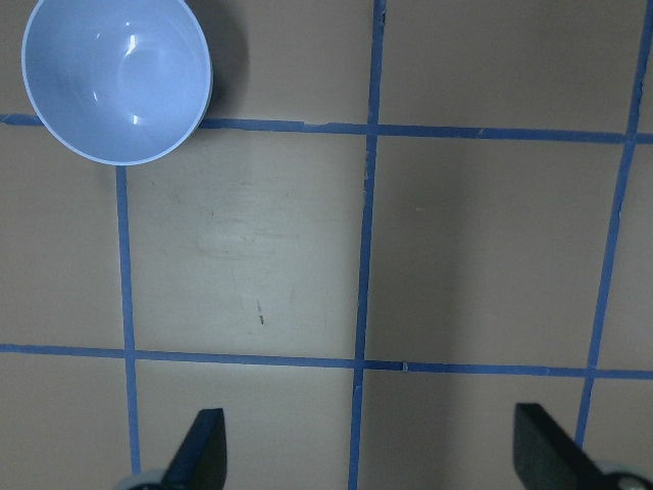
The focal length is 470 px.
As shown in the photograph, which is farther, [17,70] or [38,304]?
[38,304]

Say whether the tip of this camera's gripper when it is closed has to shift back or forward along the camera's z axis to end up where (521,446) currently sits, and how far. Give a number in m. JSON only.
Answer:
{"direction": "back", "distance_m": 0.020}

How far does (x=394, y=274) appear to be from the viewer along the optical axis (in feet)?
1.545

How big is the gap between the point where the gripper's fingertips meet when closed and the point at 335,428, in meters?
0.373

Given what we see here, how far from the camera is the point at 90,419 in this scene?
511 millimetres

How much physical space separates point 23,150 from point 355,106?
318 mm

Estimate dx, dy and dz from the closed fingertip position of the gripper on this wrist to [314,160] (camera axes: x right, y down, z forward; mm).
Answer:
(-26, -139, 288)

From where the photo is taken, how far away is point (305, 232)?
0.463 meters

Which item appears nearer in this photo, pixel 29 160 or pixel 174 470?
pixel 174 470

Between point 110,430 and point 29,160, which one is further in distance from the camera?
point 110,430

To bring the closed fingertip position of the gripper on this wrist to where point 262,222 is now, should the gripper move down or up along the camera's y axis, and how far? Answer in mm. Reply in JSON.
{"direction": "up", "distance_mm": 82}

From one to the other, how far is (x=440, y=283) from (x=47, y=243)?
1.289 feet

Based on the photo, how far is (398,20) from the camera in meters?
0.422

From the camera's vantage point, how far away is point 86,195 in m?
0.459

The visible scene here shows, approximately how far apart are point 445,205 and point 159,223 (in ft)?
0.913

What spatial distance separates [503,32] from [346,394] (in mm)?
382

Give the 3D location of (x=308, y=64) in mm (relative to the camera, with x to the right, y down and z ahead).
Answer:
(-19, -166, 431)

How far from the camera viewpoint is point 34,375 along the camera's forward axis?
50.1cm

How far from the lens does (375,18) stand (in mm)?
421

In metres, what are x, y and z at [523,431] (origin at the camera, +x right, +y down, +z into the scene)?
(0.057, 0.054, 0.138)

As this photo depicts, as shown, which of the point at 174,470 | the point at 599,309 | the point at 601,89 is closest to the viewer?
the point at 174,470

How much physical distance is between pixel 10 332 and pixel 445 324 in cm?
45.0

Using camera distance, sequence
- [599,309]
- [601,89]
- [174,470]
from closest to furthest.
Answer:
[174,470] → [601,89] → [599,309]

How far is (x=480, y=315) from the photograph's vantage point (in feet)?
1.570

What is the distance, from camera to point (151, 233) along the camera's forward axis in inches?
18.35

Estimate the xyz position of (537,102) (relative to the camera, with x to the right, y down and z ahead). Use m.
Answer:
(0.191, -0.133, 0.434)

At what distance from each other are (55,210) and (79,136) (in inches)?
4.50
